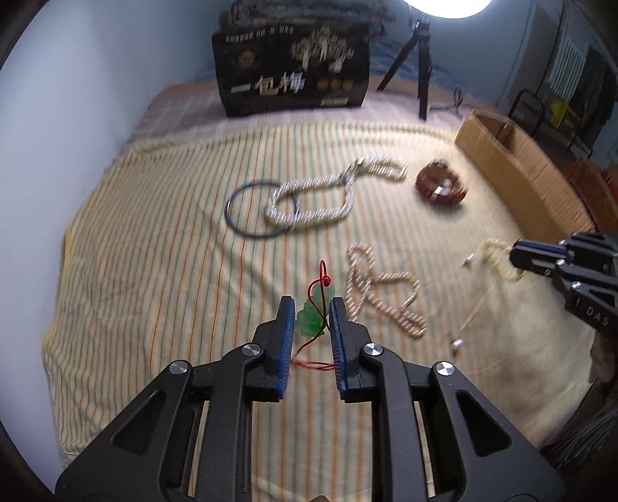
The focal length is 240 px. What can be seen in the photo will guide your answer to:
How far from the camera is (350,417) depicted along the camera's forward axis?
136mm

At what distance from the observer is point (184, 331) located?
0.528 feet

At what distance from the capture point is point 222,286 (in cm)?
18.2

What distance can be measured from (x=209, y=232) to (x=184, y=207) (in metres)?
0.05

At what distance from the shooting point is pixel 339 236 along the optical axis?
21.3 cm

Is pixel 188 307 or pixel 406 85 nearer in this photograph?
pixel 188 307

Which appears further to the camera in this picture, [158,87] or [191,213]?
[158,87]

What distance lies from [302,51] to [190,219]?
0.926 ft

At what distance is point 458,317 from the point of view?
174mm

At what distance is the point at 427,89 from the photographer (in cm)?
33.0

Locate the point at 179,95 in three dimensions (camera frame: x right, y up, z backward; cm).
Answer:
(-28.1, 31.8, -38.3)

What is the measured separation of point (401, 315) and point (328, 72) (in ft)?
1.14

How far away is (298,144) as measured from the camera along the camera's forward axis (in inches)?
11.01

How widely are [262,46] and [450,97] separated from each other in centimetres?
48.8

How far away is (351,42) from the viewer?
262mm

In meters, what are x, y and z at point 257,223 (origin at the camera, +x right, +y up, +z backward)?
(-0.049, 0.019, -0.217)

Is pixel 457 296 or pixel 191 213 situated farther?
pixel 191 213

